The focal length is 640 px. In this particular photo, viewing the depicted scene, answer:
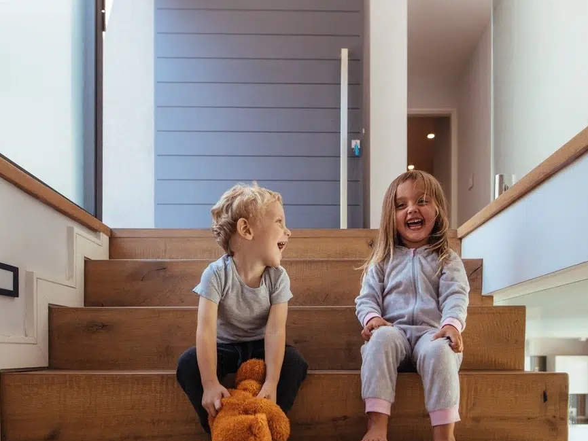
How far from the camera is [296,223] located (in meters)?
3.78

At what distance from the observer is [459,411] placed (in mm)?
1416

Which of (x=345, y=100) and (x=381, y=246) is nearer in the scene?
(x=381, y=246)

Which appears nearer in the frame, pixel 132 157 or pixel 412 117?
pixel 132 157

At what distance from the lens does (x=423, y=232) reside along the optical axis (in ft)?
5.68

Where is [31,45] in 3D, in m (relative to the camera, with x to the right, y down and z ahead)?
(-0.78, -0.52, 1.86)

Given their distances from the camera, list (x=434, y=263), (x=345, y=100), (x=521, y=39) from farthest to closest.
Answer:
(x=345, y=100) → (x=521, y=39) → (x=434, y=263)

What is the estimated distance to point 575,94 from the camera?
2089 millimetres

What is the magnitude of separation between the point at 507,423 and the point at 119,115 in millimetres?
3037

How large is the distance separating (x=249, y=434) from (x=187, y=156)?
110 inches

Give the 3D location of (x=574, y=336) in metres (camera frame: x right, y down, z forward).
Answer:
(2.38, 1.00, 5.62)

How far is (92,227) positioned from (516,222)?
134 centimetres

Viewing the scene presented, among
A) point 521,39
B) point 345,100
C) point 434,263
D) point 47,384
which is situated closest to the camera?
point 47,384

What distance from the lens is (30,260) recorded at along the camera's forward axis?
5.22 ft

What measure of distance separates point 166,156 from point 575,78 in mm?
2308

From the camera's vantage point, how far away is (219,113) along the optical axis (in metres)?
3.81

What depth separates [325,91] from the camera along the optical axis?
388 cm

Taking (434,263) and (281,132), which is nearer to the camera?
(434,263)

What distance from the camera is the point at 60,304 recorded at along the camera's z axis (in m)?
1.75

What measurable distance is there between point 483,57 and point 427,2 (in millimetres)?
811

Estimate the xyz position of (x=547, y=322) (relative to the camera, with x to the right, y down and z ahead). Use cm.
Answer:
(124, 50, 322)

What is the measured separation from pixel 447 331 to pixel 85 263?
1.16 meters

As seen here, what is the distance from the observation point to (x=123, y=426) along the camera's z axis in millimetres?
1371
